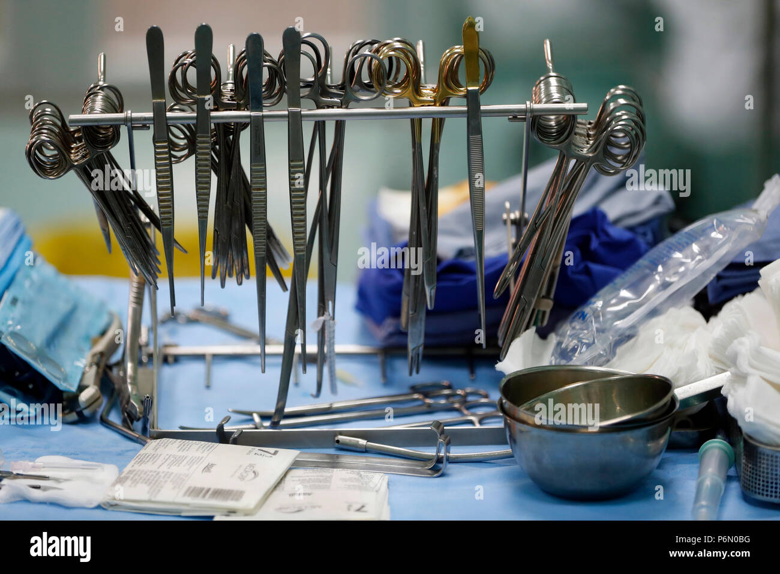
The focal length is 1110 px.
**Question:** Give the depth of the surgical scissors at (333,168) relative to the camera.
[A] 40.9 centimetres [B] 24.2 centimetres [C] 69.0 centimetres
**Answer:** [C] 69.0 centimetres

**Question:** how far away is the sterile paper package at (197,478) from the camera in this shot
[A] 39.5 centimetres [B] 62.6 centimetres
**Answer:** [B] 62.6 centimetres

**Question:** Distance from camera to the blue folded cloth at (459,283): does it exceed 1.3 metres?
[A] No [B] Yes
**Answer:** [A] No

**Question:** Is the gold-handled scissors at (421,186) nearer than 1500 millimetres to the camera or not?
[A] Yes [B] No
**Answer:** [A] Yes

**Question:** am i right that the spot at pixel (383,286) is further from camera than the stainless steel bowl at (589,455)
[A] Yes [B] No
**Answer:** [A] Yes

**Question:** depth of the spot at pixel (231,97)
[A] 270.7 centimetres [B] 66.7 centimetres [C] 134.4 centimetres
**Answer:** [B] 66.7 centimetres

